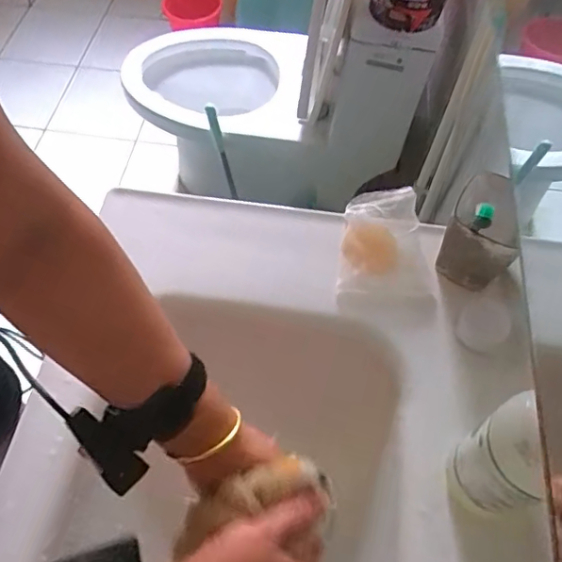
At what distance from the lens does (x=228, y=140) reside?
3.924ft

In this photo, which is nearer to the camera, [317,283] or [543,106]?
[317,283]

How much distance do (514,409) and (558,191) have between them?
154.0cm

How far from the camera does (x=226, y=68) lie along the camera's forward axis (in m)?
1.333

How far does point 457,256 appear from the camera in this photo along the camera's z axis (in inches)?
20.11

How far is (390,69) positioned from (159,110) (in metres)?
0.533

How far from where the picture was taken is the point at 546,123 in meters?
1.356

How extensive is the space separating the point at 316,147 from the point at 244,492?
0.882 meters

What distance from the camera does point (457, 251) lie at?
1.652 ft

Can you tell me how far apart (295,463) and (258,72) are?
3.628ft

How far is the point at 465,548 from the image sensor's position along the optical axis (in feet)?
1.510

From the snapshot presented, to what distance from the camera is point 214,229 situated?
1.888 ft

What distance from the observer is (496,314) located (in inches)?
20.22

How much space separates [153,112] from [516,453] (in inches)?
42.46

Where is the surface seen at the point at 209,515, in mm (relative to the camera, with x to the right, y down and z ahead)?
(-54, 176, 423)

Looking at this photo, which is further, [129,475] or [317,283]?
[317,283]

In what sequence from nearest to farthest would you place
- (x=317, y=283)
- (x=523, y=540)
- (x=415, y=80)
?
(x=523, y=540), (x=317, y=283), (x=415, y=80)

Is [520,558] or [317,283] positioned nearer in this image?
[520,558]

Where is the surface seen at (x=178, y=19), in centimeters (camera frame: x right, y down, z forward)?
(-33.3, -85.1, 165.5)

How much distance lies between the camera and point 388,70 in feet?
3.139

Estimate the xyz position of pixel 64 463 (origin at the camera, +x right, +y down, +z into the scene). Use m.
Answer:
(-0.192, 0.161, 0.488)

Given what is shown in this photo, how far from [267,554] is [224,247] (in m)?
0.288

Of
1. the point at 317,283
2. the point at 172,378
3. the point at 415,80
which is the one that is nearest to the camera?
the point at 172,378
